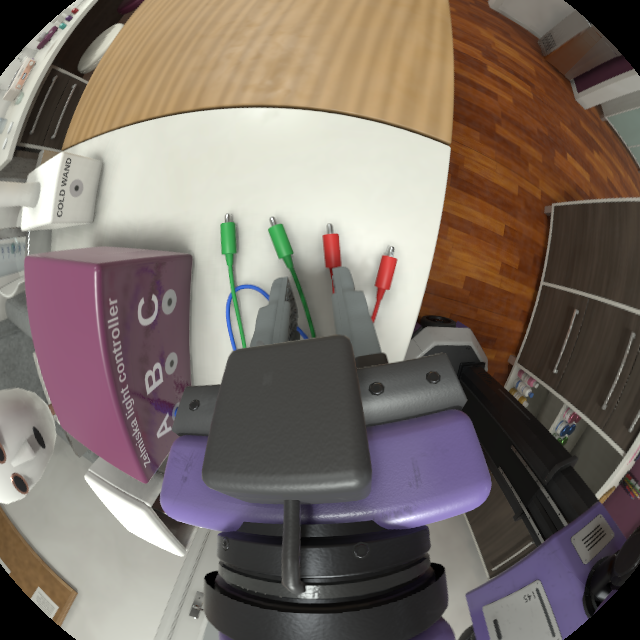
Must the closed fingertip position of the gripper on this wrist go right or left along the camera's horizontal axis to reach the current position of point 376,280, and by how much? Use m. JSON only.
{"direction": "right", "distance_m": 0.052}

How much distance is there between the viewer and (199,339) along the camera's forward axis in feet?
0.76

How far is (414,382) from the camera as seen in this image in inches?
2.61

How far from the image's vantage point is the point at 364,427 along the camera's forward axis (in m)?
0.04

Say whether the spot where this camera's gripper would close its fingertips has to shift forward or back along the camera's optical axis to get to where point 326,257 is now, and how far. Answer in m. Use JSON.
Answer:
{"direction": "forward", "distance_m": 0.037}

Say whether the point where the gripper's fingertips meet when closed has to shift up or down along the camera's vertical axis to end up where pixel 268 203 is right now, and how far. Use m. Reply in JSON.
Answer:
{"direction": "up", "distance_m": 0.083}

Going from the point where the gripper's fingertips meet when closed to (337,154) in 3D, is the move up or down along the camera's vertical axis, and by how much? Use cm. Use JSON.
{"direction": "up", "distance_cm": 12.6}

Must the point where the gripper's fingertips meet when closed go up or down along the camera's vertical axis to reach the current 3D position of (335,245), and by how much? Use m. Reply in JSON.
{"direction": "up", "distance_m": 0.041}

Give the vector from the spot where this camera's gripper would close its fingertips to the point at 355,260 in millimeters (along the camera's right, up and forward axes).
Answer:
(35, 32, 48)

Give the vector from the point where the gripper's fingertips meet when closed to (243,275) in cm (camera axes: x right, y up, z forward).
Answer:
(-6.6, 2.1, 5.6)

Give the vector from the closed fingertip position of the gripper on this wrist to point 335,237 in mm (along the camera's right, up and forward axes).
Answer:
(16, 47, 31)

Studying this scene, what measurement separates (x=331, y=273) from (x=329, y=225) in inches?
1.59

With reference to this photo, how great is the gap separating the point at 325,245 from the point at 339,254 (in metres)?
0.01

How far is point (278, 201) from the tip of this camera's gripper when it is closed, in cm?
9.7

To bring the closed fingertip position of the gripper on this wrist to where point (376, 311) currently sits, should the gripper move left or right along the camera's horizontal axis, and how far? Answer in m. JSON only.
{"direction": "right", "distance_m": 0.054}

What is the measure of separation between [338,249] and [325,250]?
0.035 ft

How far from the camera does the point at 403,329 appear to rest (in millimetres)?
220

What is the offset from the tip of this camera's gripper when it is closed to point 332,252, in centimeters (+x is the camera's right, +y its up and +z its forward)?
(1.4, 3.5, 3.4)

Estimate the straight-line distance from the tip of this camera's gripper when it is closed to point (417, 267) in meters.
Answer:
0.11

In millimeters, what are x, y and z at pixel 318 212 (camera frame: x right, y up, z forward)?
(-1, 93, 195)
